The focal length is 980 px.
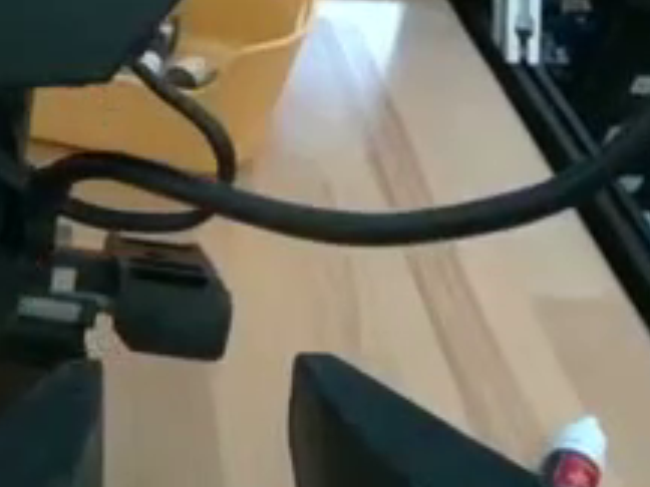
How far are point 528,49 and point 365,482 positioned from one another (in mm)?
544

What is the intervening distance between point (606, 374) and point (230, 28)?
0.251 m

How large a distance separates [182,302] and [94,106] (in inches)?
7.02

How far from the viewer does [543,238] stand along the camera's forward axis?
1.576 ft

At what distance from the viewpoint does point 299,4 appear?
49.0cm

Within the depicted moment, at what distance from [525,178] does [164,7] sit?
0.356m

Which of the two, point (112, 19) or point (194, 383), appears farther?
point (194, 383)

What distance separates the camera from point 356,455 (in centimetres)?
8.6

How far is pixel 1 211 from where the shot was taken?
209mm

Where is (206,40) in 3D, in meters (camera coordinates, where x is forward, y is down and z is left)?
(0.529, -0.110, 0.065)

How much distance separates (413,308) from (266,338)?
6.8 centimetres

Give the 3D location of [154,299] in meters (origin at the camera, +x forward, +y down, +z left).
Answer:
(0.271, 0.016, 0.048)

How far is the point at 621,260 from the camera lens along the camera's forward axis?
18.69 inches

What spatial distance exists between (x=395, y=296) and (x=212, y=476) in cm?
12.9

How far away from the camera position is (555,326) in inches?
17.32

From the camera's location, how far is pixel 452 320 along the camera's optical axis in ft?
1.406

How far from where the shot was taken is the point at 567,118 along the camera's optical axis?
0.554 meters

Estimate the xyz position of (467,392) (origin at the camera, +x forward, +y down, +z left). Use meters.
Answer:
(0.401, 0.057, -0.052)

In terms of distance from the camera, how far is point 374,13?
617 mm
